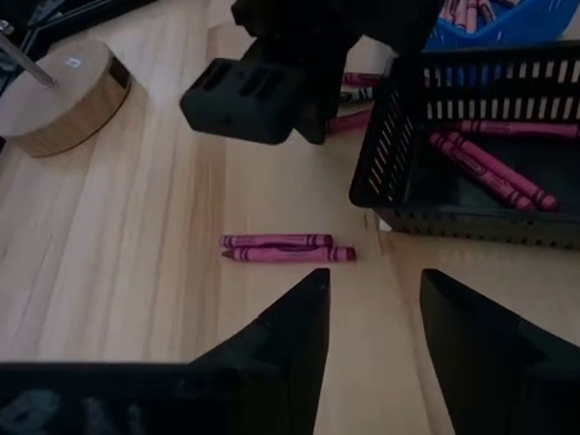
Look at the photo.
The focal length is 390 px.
- If you slide a sheet of paper down over the printed photo from its top edge, which of the magenta crayon at <518, 181> or the pink crayon at <323, 254> gets hidden first?
- The magenta crayon.
- For someone standing across from the camera and looking straight back at it, is the pink crayon at <323, 254> to the right or left of the magenta crayon at <518, 181>?
- Right.
- If y increases upward from the bottom of the image, is the y of the pink crayon at <323, 254> minus the y of the magenta crayon at <518, 181> positive or negative?
- Negative.
- If the arm must grab whichever item is horizontally nearer the left edge of the image, which does it take, the pink crayon at <323, 254> or the magenta crayon at <518, 181>?
- The pink crayon.
